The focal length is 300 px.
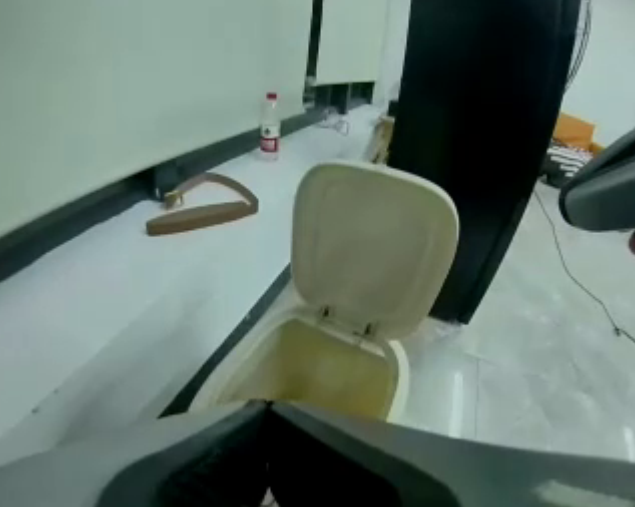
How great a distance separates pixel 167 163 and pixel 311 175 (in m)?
0.50

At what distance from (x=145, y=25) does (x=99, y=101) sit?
0.592 feet

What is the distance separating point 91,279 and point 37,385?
0.695 feet

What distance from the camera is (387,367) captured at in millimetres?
405

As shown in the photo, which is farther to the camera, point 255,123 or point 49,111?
point 255,123

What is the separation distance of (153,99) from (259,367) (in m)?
0.55

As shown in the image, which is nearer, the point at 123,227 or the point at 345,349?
the point at 345,349

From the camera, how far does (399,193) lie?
296 mm

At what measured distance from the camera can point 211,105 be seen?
27.28 inches

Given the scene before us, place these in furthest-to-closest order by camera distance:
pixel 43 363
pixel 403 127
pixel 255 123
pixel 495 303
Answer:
pixel 495 303 → pixel 255 123 → pixel 403 127 → pixel 43 363

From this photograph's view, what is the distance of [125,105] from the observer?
0.46 meters

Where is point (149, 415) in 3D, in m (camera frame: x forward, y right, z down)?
(0.486, -0.318, 0.322)

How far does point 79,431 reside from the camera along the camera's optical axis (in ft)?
1.03

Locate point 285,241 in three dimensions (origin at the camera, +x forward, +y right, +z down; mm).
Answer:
(902, -95, -36)

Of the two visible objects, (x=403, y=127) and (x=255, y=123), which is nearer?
(x=403, y=127)

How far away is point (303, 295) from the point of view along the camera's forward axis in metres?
0.44

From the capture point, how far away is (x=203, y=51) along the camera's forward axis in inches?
23.59

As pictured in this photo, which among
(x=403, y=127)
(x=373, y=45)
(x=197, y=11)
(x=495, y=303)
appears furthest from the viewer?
(x=373, y=45)

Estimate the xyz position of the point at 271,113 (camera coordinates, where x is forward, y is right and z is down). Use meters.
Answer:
(0.919, -0.137, -0.454)

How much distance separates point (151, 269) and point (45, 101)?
32.9 centimetres

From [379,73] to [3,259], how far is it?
9.315 ft

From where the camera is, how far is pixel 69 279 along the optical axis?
410mm

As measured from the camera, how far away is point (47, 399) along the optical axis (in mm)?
253
